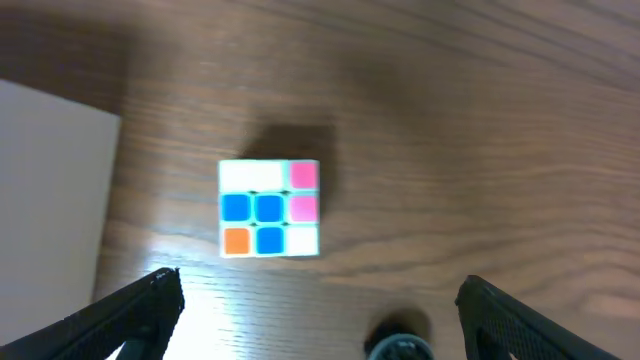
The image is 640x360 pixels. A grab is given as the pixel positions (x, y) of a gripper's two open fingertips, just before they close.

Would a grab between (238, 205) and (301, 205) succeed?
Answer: No

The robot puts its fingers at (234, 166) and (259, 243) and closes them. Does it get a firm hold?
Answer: No

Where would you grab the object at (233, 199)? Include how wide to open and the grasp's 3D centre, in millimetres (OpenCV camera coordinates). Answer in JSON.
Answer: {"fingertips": [[210, 204], [328, 203]], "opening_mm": 77, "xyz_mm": [-31, 17, 215]}

